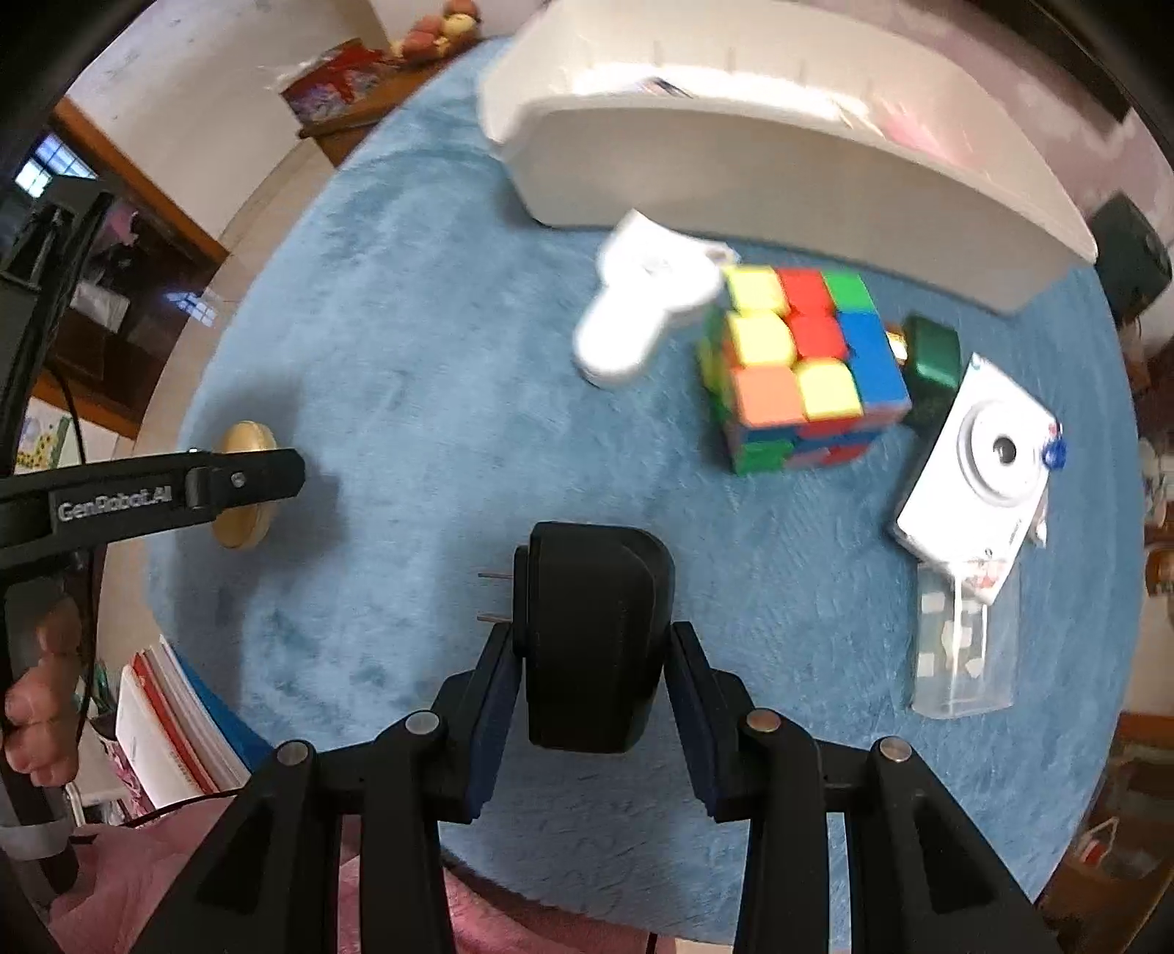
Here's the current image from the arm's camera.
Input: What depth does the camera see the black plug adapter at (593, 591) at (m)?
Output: 0.103 m
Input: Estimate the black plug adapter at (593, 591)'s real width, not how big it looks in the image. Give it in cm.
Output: 3.8 cm
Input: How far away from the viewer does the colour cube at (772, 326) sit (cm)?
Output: 14.1 cm
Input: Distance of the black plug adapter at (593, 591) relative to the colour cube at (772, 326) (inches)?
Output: 4.4 in
